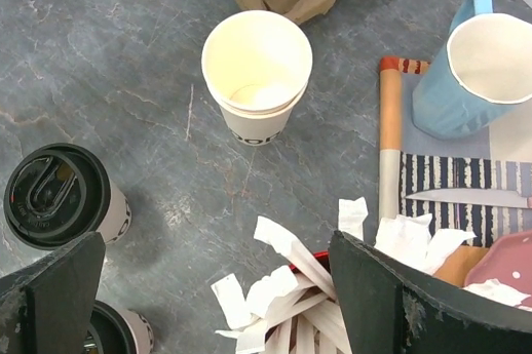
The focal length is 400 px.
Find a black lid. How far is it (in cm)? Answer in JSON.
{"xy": [57, 196], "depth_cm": 31.6}
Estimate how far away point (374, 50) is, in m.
0.457
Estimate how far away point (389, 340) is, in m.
0.099
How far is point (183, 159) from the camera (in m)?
0.444
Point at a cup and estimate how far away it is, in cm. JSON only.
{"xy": [493, 64], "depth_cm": 35.7}
